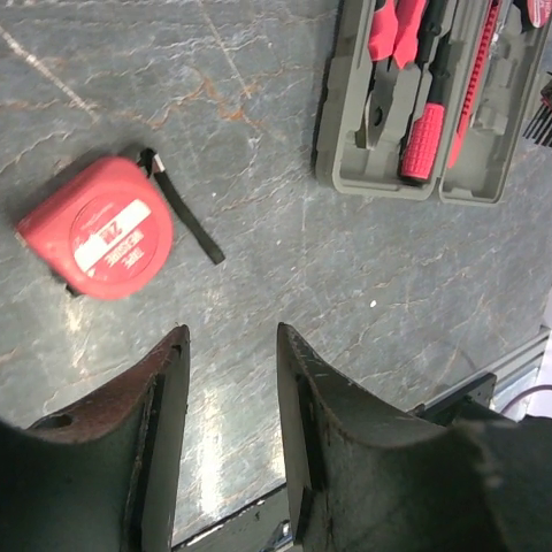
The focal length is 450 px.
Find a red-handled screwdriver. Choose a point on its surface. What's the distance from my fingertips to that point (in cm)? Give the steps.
Where the fingertips would meet: pixel (231, 337), depth ≈ 14.9 cm
Red-handled screwdriver: pixel (421, 150), depth ≈ 32.7 cm
Ahead = object depth - fingertip depth = 32.7 - 14.9 = 17.8 cm
Right of the fingertips ≈ 13.6 cm
Down from the fingertips ≈ -11.3 cm
Total distance = √(ahead² + right² + down²) = √(17.8² + 13.6² + (-11.3)²) = 25.1 cm
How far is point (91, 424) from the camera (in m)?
0.069
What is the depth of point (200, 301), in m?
0.273
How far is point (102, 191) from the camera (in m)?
0.195
